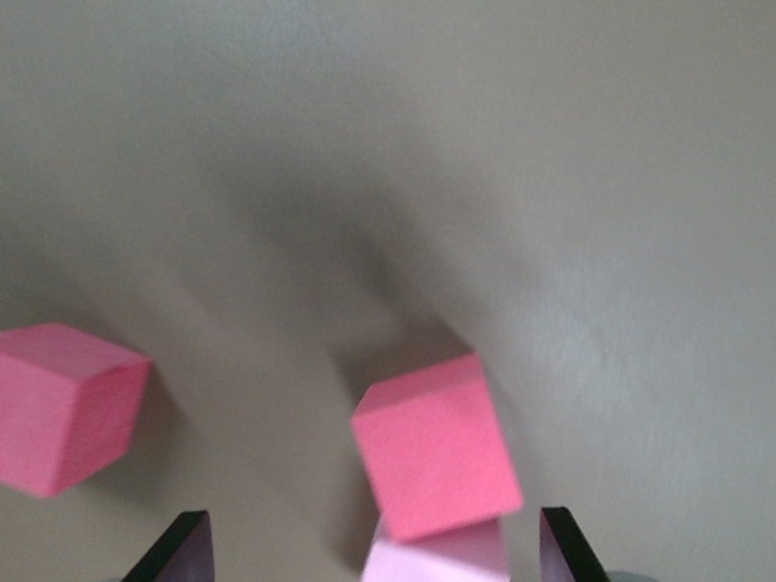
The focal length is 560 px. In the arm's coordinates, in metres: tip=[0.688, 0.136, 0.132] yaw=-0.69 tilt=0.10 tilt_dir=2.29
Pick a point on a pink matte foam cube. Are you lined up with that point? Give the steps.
Pink matte foam cube: pixel (43, 396)
Spot straight below the gripper: (405, 434)
Offset right in the picture ≈ -0.166 m
Offset up in the picture ≈ 0.014 m
Picture right, in the arm's axes = (cos(yaw), sin(yaw)) = (cos(-0.69), sin(-0.69)) = (0.771, -0.637)
Picture up, in the arm's axes = (-sin(yaw), cos(yaw)) = (0.637, 0.771)
Move = offset right · picture right + offset up · picture up = -0.166 · (0.771, -0.637) + 0.014 · (0.637, 0.771) = (-0.119, 0.117) m
New position = tip + move = (0.688, 0.136) + (-0.119, 0.117) = (0.569, 0.253) m
Distance to move = √((-0.119)² + 0.117²) = 0.167 m
Lined up (within 0.02 m)? 0.167 ≥ 0.02, so no
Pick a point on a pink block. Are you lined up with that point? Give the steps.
Pink block: pixel (429, 433)
Spot straight below the gripper: (405, 434)
Offset right in the picture ≈ 0.011 m
Offset up in the picture ≈ 0.001 m
Picture right, in the arm's axes = (cos(yaw), sin(yaw)) = (cos(-0.69), sin(-0.69)) = (0.771, -0.637)
Picture up, in the arm's axes = (-sin(yaw), cos(yaw)) = (0.637, 0.771)
Move = offset right · picture right + offset up · picture up = 0.011 · (0.771, -0.637) + 0.001 · (0.637, 0.771) = (0.009, -0.006) m
New position = tip + move = (0.688, 0.136) + (0.009, -0.006) = (0.697, 0.130) m
Distance to move = √(0.009² + (-0.006)²) = 0.011 m
Lined up (within 0.02 m)? 0.011 < 0.02, so yes
